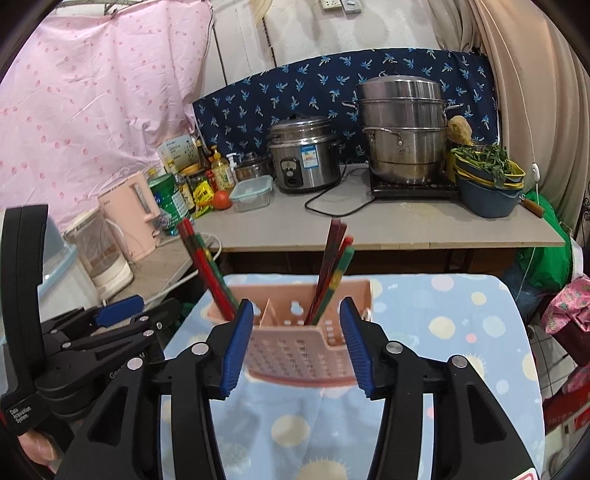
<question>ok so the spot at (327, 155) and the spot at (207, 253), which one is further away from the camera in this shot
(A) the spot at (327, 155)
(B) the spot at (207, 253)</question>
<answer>(A)</answer>
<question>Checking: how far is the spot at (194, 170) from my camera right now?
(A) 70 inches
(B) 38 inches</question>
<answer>(B)</answer>
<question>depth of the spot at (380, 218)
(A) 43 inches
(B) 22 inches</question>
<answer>(B)</answer>
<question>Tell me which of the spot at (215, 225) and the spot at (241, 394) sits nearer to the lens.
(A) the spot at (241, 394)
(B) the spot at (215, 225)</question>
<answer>(A)</answer>
